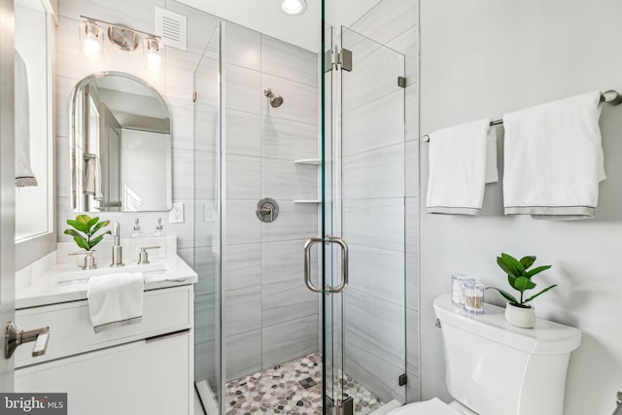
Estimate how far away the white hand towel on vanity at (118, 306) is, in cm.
111.3
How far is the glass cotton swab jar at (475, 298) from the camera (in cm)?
111.2
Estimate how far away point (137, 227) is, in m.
1.677
